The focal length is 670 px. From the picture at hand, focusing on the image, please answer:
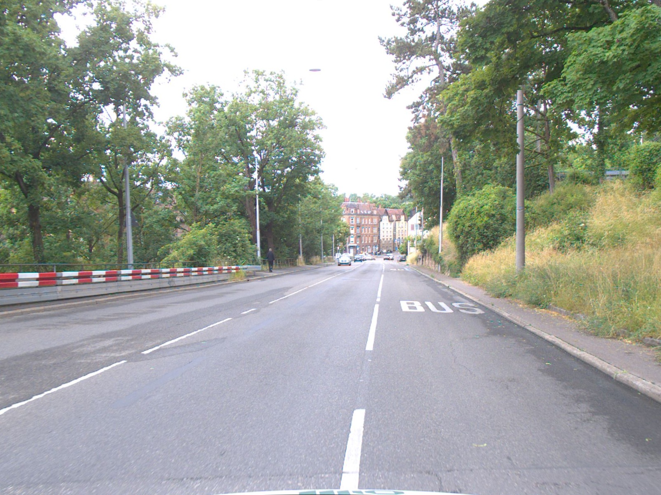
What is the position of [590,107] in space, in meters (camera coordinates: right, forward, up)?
(5.63, 14.60, 2.91)

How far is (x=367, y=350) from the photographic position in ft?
34.2

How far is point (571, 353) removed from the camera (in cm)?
1092

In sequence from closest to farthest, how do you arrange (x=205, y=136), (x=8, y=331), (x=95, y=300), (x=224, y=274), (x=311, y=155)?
(x=8, y=331), (x=95, y=300), (x=224, y=274), (x=205, y=136), (x=311, y=155)

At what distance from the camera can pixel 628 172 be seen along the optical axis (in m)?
36.4

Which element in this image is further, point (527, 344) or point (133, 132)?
point (133, 132)

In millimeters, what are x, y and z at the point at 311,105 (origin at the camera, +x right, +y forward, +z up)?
(-1922, 65564, 13341)

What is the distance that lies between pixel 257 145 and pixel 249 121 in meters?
4.84

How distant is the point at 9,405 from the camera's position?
6289mm

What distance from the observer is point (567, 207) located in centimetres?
3791

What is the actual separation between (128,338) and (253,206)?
157 ft

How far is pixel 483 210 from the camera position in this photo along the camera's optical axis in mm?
40137

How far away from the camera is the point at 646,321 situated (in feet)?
37.4

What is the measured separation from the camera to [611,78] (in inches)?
569

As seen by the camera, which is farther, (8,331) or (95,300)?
(95,300)

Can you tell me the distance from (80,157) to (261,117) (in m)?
31.3

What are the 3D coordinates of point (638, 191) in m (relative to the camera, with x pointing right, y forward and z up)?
(16.48, 36.07, 2.86)

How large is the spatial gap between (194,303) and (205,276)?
1239 cm

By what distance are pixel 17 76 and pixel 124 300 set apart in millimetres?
7011

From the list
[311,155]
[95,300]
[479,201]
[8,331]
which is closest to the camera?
[8,331]

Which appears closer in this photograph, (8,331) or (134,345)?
(134,345)

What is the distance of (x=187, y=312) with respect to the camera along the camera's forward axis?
16682 millimetres

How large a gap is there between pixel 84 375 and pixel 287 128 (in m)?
49.8
